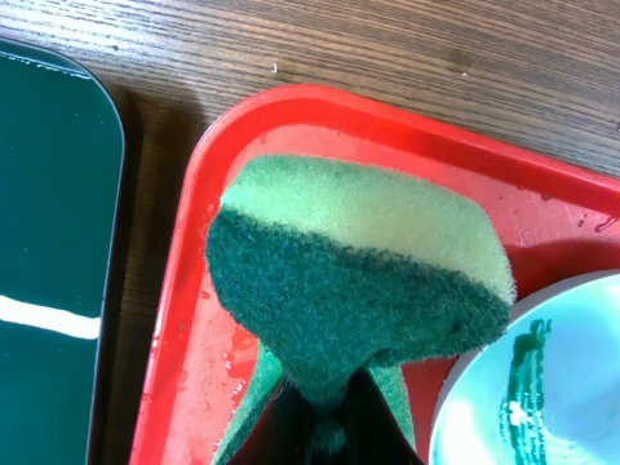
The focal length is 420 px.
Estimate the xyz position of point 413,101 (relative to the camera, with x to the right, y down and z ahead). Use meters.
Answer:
(0.044, -0.056, 0.176)

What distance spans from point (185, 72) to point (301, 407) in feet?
0.464

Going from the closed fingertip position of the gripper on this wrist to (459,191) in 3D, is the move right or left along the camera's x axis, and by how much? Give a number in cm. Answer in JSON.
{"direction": "right", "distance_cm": 6.4}

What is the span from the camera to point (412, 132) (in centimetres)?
16.3

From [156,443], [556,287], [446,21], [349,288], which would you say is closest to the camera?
[349,288]

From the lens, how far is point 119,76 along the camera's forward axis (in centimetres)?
16.8

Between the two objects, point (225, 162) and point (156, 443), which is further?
point (156, 443)

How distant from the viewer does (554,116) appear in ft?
0.592

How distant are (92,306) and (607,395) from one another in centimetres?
25.8

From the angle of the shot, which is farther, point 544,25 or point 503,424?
point 503,424

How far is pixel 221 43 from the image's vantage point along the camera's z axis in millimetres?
166

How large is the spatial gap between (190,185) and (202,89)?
4.0 centimetres

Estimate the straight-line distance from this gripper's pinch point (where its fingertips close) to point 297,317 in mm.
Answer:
31

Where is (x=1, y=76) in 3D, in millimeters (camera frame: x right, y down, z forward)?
(-117, -59, 164)

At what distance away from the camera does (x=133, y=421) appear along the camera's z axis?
21.6 cm

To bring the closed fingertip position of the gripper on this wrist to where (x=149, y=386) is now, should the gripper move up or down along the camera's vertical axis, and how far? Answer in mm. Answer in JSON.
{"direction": "down", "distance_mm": 36}

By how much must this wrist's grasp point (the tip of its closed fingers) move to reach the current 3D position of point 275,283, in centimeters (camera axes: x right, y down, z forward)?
(-0.9, -2.6, -2.5)

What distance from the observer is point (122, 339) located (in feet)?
0.662

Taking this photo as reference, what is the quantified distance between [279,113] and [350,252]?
0.109m

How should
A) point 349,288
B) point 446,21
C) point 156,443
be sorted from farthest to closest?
point 156,443, point 446,21, point 349,288

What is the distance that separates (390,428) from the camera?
63mm

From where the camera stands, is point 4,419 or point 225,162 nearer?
point 225,162

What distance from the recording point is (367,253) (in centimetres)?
6.8

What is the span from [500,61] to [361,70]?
0.196ft

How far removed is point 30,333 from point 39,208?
2.41 inches

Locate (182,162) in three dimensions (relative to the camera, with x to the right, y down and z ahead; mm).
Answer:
(-53, -30, 179)

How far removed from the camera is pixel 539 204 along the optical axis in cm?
19.0
